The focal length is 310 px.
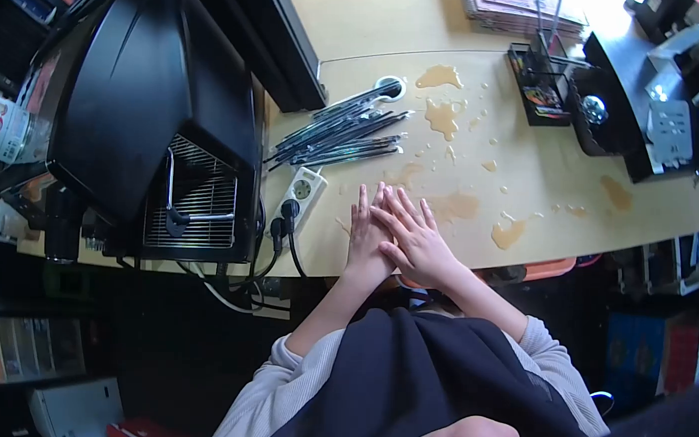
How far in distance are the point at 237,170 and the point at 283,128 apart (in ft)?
0.535

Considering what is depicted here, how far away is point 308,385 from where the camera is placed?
0.834ft

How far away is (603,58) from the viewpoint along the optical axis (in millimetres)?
446

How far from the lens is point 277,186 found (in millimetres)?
603

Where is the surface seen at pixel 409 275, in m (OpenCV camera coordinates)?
(0.087, 0.083, 0.434)

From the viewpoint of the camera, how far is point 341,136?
0.586 m

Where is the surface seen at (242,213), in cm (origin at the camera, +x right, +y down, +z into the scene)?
(-19.4, -0.8, 53.6)

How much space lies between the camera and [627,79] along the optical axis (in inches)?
16.41

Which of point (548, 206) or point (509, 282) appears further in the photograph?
point (509, 282)

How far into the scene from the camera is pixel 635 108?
0.404 meters

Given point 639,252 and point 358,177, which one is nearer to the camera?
point 358,177

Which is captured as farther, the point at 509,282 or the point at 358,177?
the point at 509,282

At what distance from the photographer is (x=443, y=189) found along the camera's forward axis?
549 mm

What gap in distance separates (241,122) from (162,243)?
11.60 inches

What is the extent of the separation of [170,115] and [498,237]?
55.0 cm

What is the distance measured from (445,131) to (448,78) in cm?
13.6

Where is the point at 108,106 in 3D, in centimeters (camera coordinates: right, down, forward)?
(-23.1, -10.3, 21.1)

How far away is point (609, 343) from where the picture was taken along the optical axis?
1.096m

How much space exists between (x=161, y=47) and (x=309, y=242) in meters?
0.423

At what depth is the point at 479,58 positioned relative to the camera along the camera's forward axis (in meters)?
0.584

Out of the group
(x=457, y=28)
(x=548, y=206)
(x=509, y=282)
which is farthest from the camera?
(x=509, y=282)

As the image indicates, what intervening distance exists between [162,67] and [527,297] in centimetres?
167.5

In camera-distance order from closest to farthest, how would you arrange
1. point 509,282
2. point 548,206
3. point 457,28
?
1. point 548,206
2. point 457,28
3. point 509,282
